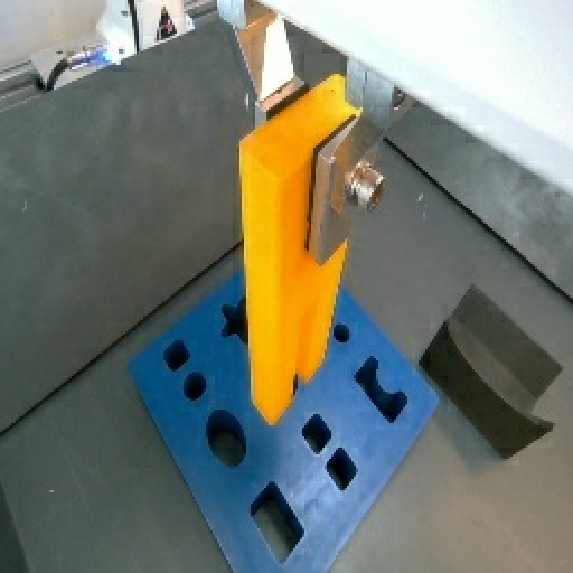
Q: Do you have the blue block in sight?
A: Yes
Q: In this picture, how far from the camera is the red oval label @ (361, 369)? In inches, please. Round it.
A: Not in frame
